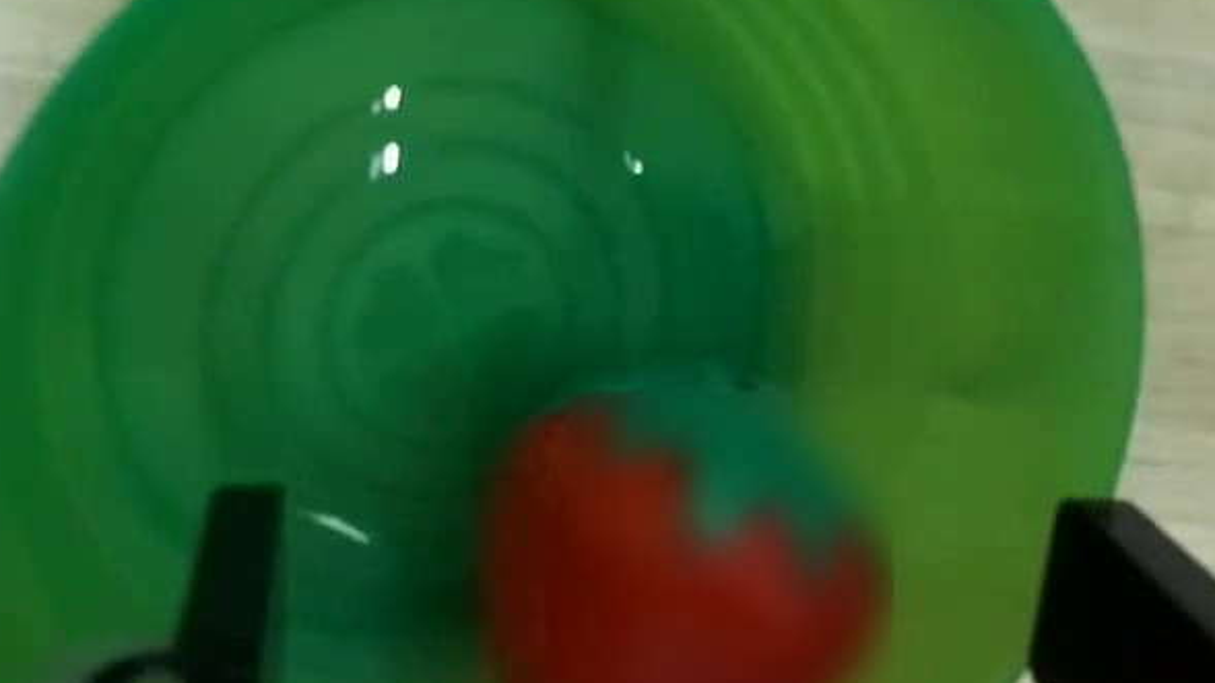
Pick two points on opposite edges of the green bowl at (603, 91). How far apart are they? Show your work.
Actual size ≈ 14.8 cm
Edge pixels: (6, 166), (1115, 480)
Size in the image = √((1115 − 6)² + (480 − 166)²) = 1153 px
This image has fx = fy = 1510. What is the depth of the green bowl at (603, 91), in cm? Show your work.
Depth = focal length × actual size / size in the image = 1510 × 14.8 / 1153 = 19.4 cm
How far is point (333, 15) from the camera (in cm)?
17.4
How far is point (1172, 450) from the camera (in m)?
0.21
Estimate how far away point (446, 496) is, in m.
0.19
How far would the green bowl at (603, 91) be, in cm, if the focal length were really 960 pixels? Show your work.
Depth = focal length × actual size / size in the image = 960 × 14.8 / 1153 = 12.3 cm
